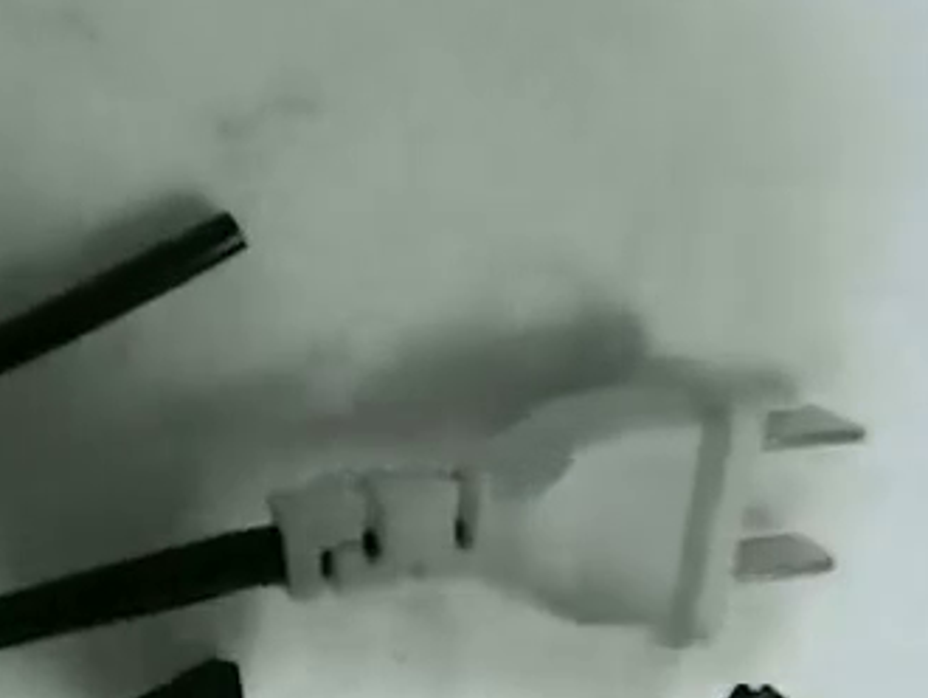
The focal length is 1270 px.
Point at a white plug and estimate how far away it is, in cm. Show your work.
Pixel: (608, 505)
Endpoints: (568, 398), (568, 614)
Apparent span = 614 - 398 = 216 px
Physical span ≈ 2.1 cm
Distance from the camera = focal length × physical span / apparent span = 1270 × 2.1 / 216 = 12.3 cm
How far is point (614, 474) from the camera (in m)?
0.119
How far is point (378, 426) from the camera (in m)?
0.116
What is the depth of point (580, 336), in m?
0.116
